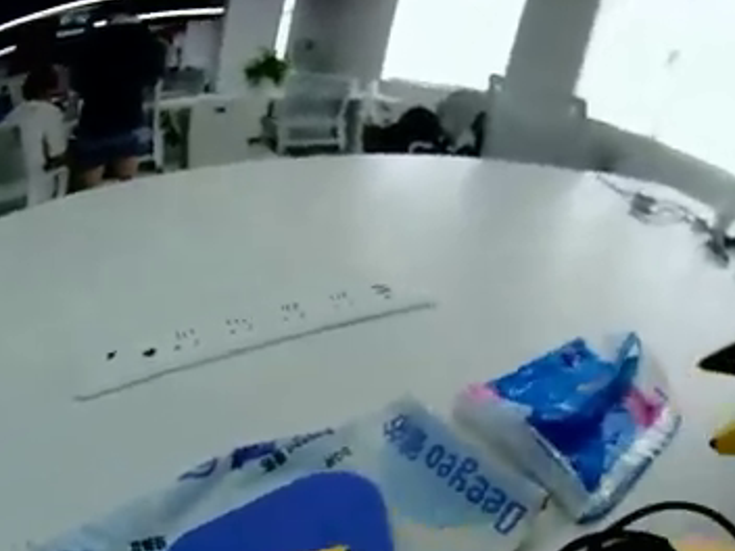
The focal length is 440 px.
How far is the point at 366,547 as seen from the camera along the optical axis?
6.13 inches

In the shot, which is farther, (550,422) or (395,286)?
(395,286)

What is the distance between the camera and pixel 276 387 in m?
0.27

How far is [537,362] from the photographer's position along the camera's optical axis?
28.5 cm

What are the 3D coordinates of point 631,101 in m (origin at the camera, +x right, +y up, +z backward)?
(1.387, 1.076, -2.070)

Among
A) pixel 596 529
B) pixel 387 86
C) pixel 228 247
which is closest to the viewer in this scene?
pixel 596 529

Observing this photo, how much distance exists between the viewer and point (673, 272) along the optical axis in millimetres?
529

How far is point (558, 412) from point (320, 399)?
0.452 ft

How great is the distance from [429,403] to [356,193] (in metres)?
0.45

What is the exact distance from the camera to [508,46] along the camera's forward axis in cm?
273.7

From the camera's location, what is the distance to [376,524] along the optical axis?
0.17m

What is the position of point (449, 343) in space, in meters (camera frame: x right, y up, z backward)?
(0.060, -0.050, -0.318)

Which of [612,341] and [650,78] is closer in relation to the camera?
[612,341]

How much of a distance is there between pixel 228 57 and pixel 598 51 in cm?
391.5

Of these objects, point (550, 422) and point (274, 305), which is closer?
point (550, 422)

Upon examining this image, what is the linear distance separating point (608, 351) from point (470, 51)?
339.5 centimetres

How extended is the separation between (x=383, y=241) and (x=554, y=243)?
0.24m

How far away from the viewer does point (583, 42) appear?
2232mm

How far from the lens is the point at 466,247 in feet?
1.63

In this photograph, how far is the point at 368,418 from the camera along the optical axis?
0.783 ft

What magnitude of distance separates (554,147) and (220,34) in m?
4.66

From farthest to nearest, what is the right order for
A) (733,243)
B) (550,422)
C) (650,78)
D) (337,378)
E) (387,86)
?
1. (387,86)
2. (650,78)
3. (733,243)
4. (337,378)
5. (550,422)

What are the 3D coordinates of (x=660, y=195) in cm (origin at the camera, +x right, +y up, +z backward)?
(89.2, 29.8, -116.8)
